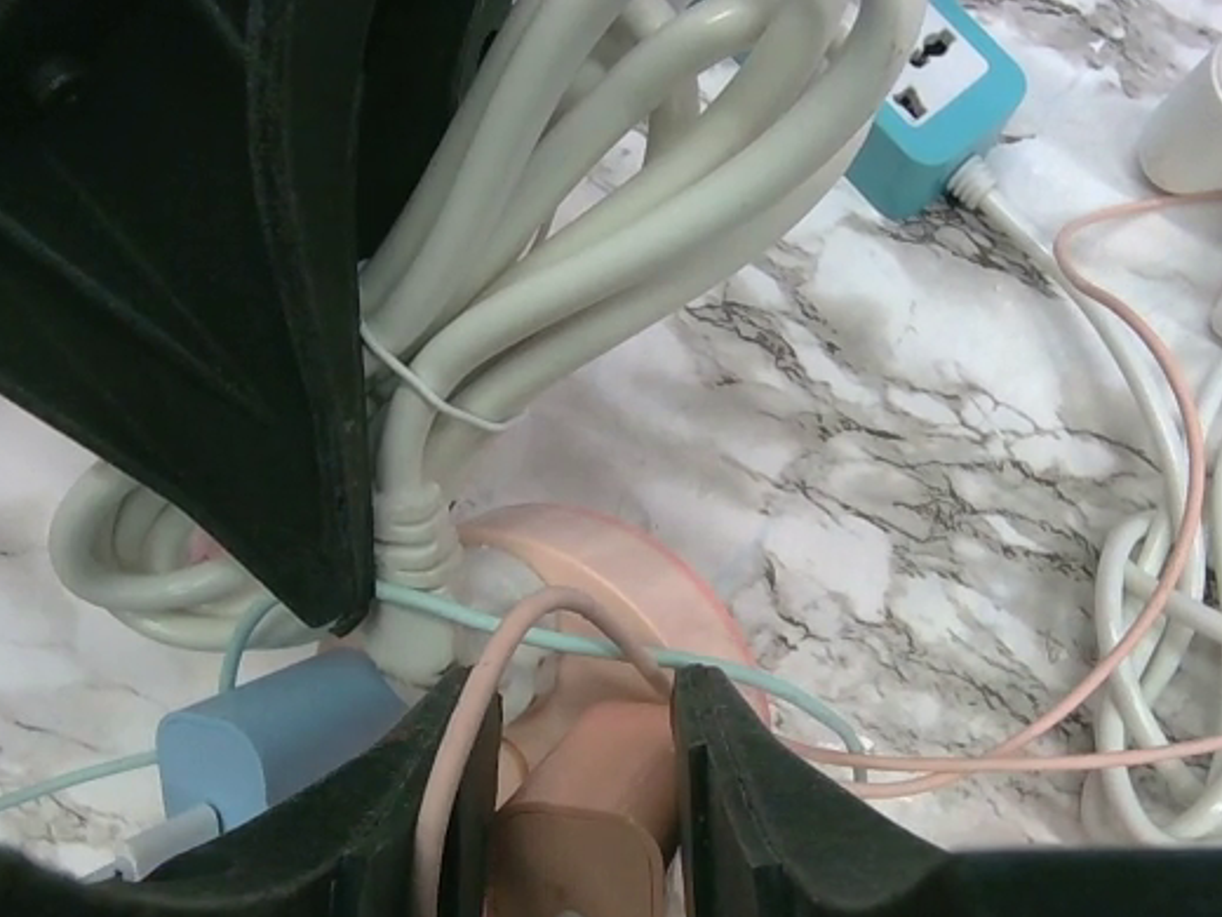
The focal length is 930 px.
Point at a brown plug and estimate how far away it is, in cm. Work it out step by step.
Location: (586, 833)
Edge pixels: (492, 875), (666, 887)
Apparent size = sqrt((666 - 492)^2 + (887 - 875)^2) = 174 px
Physical size ≈ 2.5 cm
Depth = focal length * physical size / apparent size = 930 * 2.5 / 174 = 13.4 cm
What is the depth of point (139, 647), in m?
0.278
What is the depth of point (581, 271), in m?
0.118
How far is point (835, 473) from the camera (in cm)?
29.3
